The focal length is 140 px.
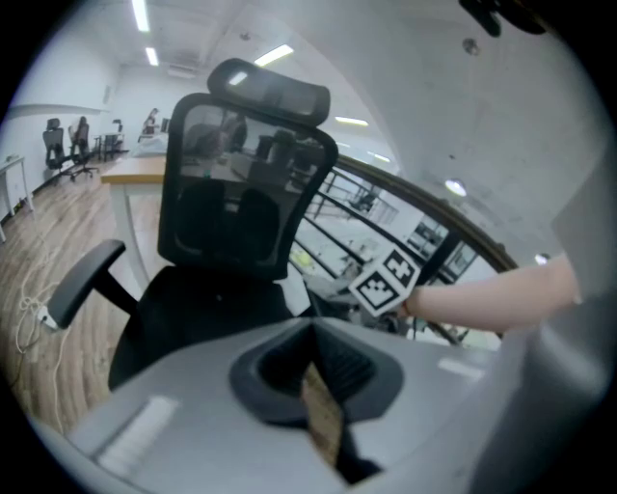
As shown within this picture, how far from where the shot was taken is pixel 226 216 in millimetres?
389

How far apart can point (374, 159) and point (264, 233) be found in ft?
18.176

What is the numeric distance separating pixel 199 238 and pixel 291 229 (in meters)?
0.295

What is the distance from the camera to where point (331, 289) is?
1.114 ft

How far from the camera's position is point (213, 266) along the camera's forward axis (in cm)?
44.8

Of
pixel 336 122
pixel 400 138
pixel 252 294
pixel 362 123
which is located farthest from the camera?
pixel 336 122

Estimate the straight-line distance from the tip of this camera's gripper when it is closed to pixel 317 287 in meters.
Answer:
0.248

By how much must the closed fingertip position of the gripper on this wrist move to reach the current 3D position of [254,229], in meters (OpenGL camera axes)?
(-0.179, 0.109, -0.320)

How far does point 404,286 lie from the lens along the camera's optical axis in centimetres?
17.4

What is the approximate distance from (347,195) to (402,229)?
343.4 centimetres

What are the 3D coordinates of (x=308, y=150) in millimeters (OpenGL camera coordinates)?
(-4, 295, -392)

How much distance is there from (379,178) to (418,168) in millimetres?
5051

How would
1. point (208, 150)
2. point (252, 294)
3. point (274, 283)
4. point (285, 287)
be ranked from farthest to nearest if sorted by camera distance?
point (285, 287) → point (274, 283) → point (252, 294) → point (208, 150)

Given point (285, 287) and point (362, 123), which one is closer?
point (285, 287)

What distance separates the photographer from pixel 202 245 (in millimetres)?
396

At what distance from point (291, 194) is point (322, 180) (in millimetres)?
109

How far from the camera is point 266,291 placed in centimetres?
52.1

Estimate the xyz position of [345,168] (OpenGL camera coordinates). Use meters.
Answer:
(0.178, 0.385, -0.645)

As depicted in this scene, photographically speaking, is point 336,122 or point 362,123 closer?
point 362,123

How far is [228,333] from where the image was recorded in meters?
0.344

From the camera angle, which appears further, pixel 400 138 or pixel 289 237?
pixel 400 138

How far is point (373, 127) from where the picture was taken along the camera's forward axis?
11.154ft

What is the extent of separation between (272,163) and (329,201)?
435mm

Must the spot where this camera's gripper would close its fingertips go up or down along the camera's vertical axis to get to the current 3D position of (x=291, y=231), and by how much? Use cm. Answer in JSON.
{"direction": "up", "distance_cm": 10.5}

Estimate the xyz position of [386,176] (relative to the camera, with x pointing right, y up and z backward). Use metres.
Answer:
(0.316, 0.292, -0.519)

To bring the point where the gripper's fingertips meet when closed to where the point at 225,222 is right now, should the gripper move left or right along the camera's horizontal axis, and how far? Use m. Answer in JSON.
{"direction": "left", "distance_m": 0.259}

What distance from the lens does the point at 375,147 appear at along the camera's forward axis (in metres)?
4.073
